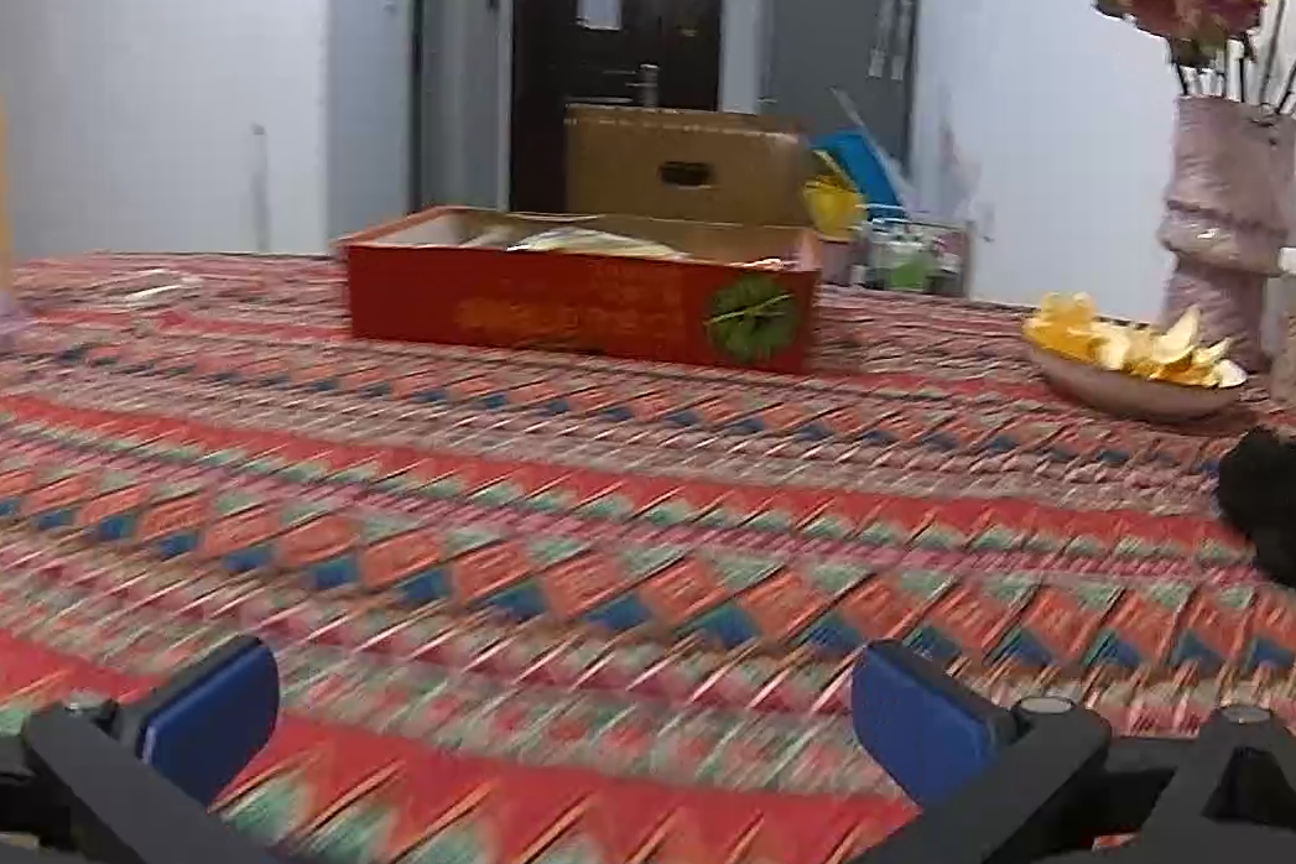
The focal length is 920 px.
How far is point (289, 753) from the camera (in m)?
0.228
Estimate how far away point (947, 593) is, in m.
0.315
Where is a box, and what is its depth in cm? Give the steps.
Pixel: (417, 284)
Edges: (346, 270), (814, 301)
Size in pixels = √((814 - 346)² + (301 - 270)²) = 469 px
Physical size ≈ 31.2 cm
Depth = focal length · physical size / size in pixels = 920 · 31.2 / 469 = 61.2 cm
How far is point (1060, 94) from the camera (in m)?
1.415
